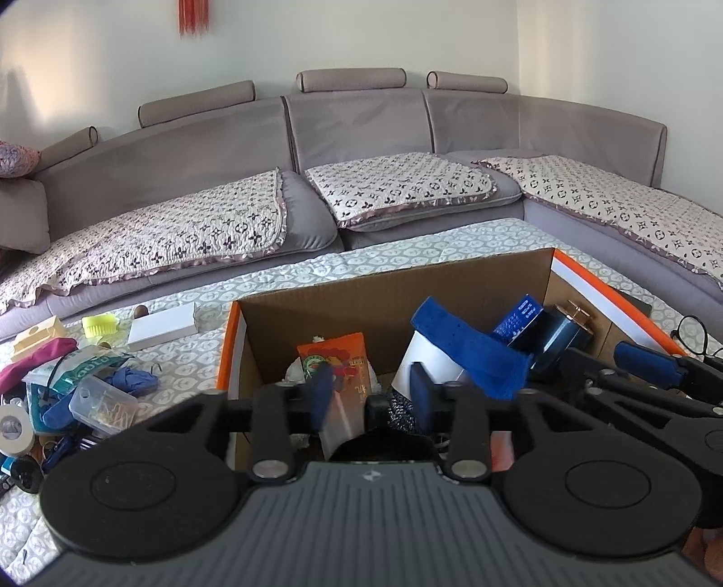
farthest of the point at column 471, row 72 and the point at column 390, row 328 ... point at column 471, row 72
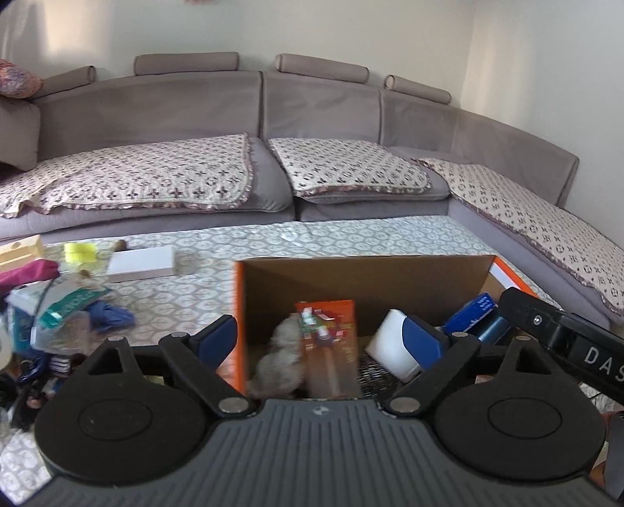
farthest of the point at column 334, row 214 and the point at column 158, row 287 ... point at column 334, row 214
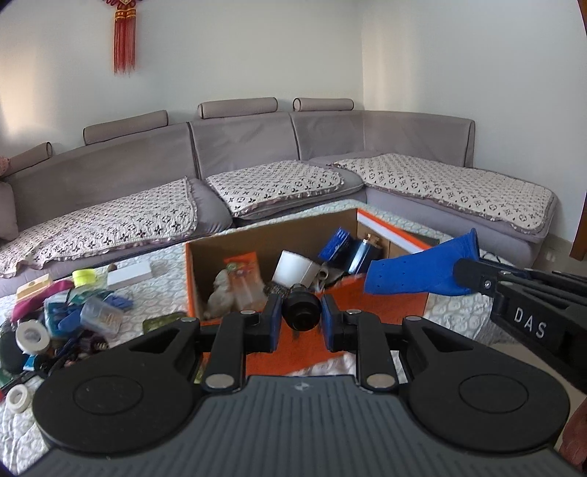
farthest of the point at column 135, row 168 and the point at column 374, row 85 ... point at column 374, row 85
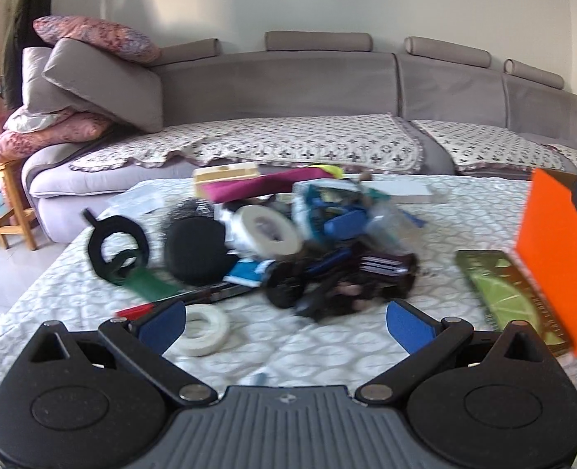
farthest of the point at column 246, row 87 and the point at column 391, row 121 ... point at column 246, row 87
